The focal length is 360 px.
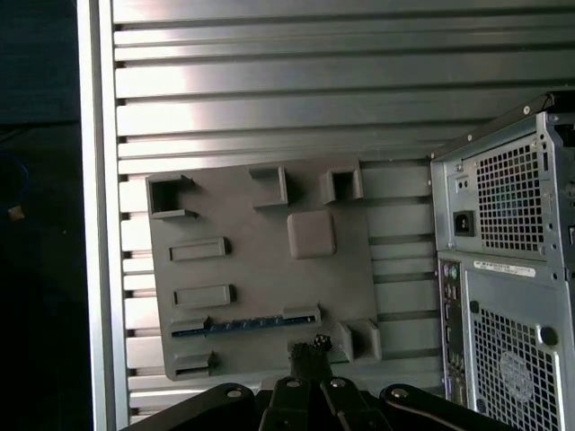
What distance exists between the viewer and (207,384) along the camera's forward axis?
0.356 m

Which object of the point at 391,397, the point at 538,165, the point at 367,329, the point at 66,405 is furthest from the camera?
the point at 66,405

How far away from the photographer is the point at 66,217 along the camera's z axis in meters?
1.188

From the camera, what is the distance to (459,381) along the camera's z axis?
0.323 meters

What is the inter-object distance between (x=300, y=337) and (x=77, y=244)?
1094 millimetres

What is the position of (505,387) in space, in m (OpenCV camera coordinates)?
(0.163, 0.124, 0.261)

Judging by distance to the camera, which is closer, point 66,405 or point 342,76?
point 342,76

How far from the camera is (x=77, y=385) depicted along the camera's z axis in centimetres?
117.0

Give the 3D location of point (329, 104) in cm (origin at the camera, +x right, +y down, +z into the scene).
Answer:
(4.5, -12.0, 37.0)

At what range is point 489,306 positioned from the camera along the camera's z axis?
0.274 m

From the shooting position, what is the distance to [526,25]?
14.89 inches

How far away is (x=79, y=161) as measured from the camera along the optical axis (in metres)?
1.195

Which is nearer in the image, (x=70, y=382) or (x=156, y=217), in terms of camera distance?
(x=156, y=217)

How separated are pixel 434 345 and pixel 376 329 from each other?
87 millimetres

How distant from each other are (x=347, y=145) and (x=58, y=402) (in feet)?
4.368

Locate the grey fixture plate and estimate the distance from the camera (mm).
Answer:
(260, 270), 357 mm

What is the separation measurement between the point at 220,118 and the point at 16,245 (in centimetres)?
118.9

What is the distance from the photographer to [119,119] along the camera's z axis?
1.205 feet
